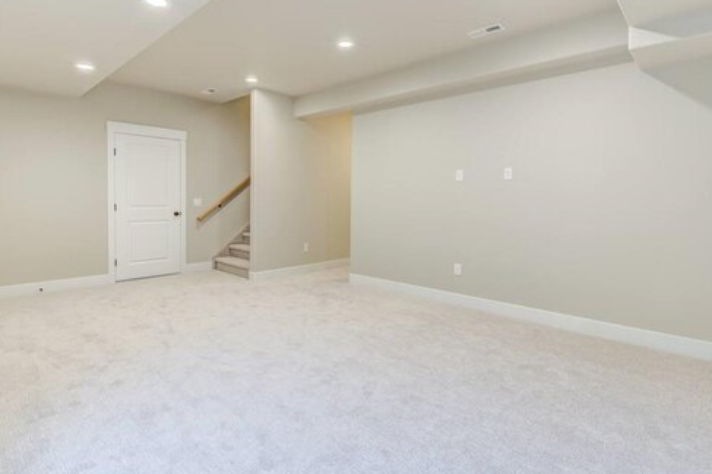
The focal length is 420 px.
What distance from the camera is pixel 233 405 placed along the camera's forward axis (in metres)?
2.36

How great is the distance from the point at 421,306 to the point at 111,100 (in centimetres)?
474

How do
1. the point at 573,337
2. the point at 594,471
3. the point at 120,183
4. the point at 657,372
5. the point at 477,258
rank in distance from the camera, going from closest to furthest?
the point at 594,471, the point at 657,372, the point at 573,337, the point at 477,258, the point at 120,183

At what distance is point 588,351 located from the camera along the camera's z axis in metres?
3.43

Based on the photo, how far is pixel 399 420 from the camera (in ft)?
7.54

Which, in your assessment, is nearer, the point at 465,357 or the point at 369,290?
the point at 465,357

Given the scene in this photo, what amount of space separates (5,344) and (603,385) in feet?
14.2

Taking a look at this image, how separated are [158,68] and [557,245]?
4604mm

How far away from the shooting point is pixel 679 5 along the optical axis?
2.62 meters

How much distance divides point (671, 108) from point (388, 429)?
323 centimetres

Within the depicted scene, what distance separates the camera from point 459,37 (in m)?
3.74

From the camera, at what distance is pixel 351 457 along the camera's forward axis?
1970 millimetres

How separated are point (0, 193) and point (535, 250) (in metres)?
5.83

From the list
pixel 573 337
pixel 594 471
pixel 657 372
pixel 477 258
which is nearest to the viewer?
pixel 594 471

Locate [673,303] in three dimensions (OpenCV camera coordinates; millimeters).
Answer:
(2455, 504, 3497)

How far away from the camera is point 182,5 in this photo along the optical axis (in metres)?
2.51

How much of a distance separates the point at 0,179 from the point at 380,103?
455 cm

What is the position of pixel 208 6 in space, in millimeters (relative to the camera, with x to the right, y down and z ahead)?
(-1133, -1761, 2997)

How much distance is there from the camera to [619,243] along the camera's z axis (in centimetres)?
370

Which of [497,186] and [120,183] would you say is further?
[120,183]

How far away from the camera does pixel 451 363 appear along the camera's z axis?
121 inches

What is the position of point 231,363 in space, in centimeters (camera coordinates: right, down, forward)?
(-88, 88, 293)
